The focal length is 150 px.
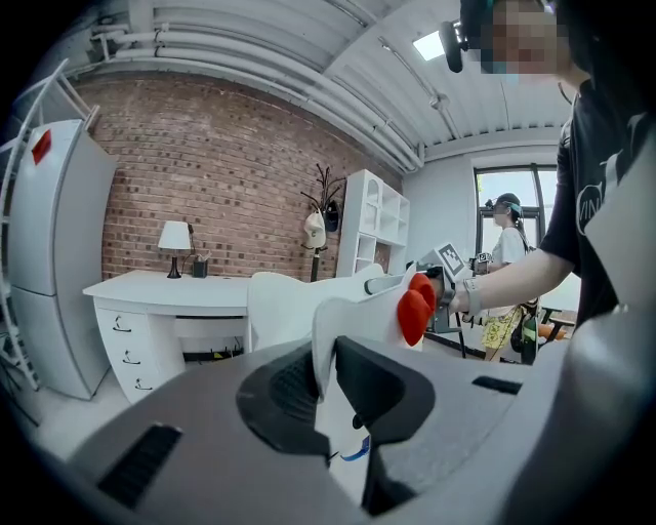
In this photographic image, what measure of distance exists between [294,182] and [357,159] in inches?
38.04

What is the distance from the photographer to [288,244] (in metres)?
1.393

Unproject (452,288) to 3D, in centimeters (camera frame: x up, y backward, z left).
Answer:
(-4.4, -21.2, -20.1)

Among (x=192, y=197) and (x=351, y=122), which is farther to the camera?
(x=351, y=122)

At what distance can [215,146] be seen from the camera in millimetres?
902

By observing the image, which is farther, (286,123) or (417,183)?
(417,183)

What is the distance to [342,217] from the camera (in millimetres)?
1683

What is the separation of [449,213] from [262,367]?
2504mm

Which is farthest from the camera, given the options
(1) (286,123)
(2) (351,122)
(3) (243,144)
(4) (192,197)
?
(2) (351,122)

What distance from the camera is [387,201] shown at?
1.759 meters

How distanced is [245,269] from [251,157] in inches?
37.57

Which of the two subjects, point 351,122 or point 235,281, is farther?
point 351,122

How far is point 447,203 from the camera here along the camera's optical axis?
1786 mm

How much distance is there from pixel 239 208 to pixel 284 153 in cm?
67.1

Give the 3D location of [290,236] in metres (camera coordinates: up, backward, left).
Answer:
(0.233, -1.394, 0.355)

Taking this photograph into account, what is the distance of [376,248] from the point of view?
2.045m

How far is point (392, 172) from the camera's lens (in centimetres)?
218.6

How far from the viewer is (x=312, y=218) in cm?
115.4

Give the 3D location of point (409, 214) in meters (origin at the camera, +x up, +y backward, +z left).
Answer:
(0.735, -2.217, -1.260)

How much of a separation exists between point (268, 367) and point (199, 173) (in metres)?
1.453

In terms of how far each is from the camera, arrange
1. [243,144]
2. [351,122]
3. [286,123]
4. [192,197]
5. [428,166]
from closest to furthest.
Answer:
[192,197] → [243,144] → [286,123] → [351,122] → [428,166]

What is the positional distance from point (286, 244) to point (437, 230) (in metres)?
1.998

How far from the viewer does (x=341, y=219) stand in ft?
5.510
